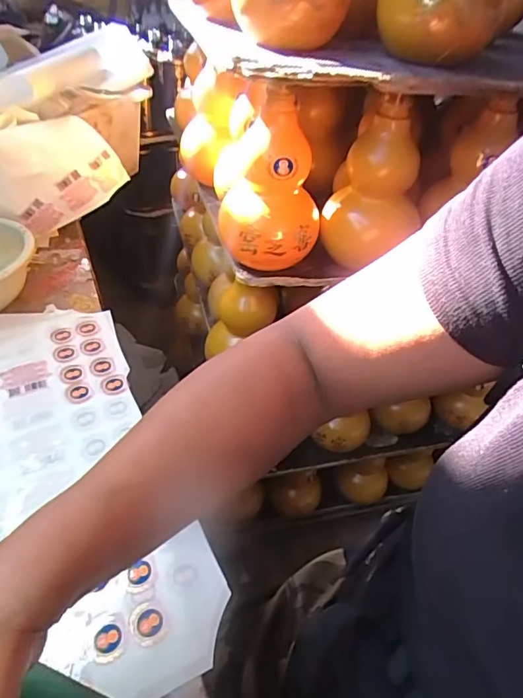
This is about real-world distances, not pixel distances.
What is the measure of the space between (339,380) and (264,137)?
29.0cm

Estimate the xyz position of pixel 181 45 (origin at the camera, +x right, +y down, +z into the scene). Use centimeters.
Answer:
(-19.4, -74.0, 120.6)

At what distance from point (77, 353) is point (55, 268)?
0.603 ft

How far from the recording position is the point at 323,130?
2.048ft

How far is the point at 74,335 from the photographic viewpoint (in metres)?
0.538

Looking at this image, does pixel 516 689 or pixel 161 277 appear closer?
pixel 516 689

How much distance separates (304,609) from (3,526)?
246mm

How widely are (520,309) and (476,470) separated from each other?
0.249 ft

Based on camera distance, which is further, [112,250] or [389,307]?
[112,250]

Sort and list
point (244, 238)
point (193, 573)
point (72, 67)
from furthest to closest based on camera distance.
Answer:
point (72, 67) → point (244, 238) → point (193, 573)

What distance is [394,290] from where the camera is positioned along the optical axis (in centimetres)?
31.9

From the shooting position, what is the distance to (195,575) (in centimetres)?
35.0

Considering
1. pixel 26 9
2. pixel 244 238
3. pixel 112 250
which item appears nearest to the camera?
pixel 244 238

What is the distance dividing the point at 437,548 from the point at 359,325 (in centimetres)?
15.7

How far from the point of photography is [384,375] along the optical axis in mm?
283

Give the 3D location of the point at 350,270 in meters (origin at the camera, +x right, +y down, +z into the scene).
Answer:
(0.093, -0.082, 0.519)

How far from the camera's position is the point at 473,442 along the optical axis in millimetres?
242

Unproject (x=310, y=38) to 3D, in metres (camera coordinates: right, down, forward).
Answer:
(0.043, -0.273, 0.435)

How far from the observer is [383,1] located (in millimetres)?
405

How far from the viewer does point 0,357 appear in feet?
1.647

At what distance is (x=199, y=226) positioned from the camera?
0.820m

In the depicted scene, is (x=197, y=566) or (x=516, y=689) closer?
(x=516, y=689)

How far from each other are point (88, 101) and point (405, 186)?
45.5 cm
